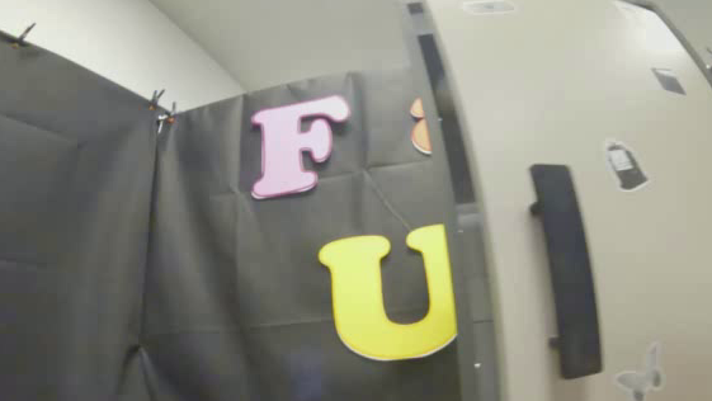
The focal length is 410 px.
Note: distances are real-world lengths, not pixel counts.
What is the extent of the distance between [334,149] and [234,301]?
20.17 inches

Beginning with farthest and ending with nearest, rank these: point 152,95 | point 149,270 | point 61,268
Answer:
point 152,95 > point 149,270 > point 61,268

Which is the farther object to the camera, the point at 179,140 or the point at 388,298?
the point at 179,140

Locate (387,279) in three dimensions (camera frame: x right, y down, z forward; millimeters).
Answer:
(70, 196, 872)

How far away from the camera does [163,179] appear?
1099 millimetres

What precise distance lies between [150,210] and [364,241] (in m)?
0.63

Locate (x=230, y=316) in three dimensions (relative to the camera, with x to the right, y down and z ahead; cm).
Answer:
(-30.5, 30.6, 90.1)

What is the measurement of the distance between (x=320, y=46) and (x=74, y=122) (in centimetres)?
185.3

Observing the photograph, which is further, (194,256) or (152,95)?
(152,95)

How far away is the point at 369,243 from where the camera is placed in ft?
3.01

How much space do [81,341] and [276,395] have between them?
1.569 feet

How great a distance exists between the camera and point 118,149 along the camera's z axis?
1024 mm

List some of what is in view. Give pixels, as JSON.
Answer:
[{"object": "cabinet door", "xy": [630, 270]}, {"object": "matt handle", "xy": [569, 270]}]

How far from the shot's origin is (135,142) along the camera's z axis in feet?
3.58

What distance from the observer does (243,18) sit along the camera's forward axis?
6.958 feet

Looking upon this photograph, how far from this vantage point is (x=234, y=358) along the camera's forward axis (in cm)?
85.4

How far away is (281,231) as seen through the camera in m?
0.98

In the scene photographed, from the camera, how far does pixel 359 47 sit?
2480 millimetres
